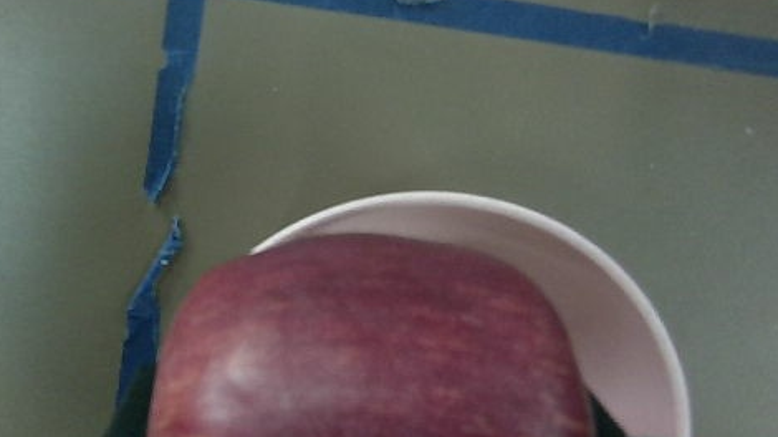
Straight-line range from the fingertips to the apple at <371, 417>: 4.6 centimetres.
